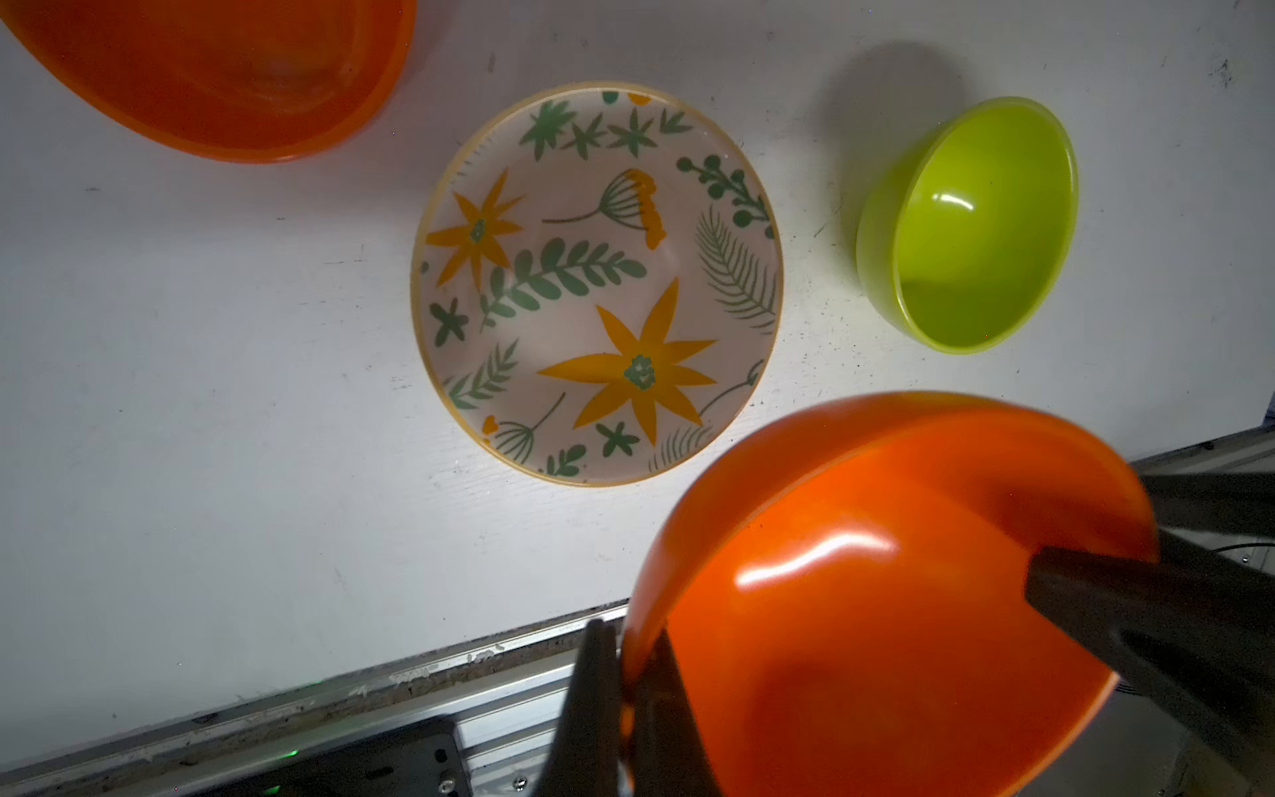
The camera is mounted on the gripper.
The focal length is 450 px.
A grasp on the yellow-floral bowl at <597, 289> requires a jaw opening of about 120 millimeters.
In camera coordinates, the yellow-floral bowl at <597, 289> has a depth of 187 millimeters.
